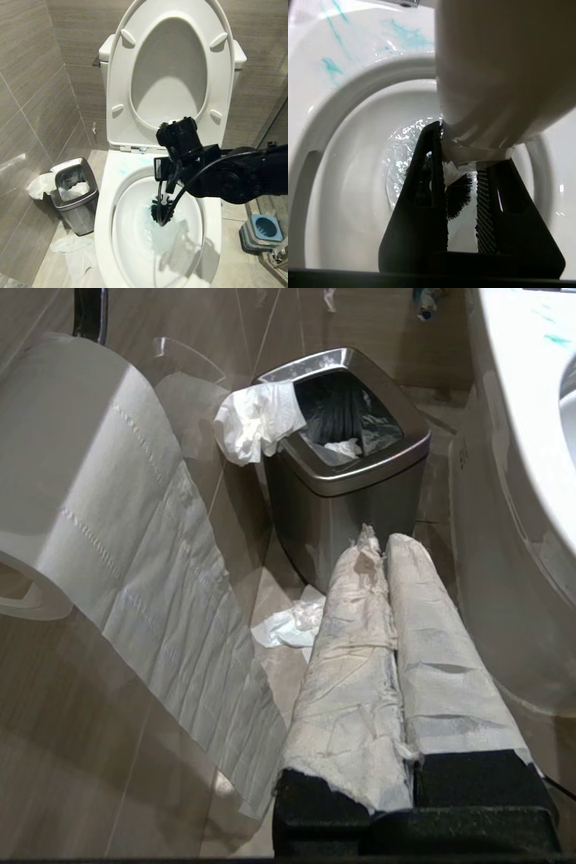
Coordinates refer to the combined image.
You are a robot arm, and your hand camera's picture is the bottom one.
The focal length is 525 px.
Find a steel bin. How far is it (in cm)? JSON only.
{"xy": [344, 479], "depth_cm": 62.6}
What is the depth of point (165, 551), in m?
0.273
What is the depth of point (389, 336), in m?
1.087
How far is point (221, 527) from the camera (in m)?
0.685
